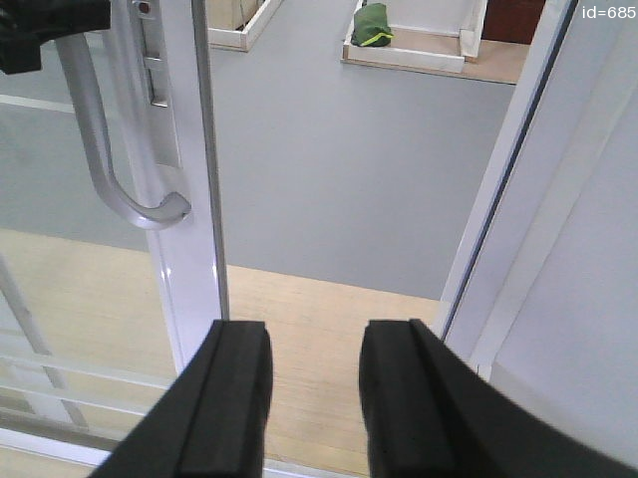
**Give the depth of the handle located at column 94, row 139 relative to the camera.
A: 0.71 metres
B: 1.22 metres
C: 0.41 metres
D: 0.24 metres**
C

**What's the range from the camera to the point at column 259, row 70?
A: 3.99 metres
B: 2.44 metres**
B

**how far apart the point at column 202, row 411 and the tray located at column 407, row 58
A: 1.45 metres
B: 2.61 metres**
B

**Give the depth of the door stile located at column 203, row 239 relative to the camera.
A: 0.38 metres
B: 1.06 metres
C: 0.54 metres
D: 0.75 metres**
C

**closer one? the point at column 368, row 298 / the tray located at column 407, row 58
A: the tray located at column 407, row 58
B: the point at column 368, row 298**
B

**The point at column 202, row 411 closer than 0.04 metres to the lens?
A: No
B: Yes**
A

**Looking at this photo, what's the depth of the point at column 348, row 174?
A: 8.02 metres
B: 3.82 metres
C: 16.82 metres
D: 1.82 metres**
D

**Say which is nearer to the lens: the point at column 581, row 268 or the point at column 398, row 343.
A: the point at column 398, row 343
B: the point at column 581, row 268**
A

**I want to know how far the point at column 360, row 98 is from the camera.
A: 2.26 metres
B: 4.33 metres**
A

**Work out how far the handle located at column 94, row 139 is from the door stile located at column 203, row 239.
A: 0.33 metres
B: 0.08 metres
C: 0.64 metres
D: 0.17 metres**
D

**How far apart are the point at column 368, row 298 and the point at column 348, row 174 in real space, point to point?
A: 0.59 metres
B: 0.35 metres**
A

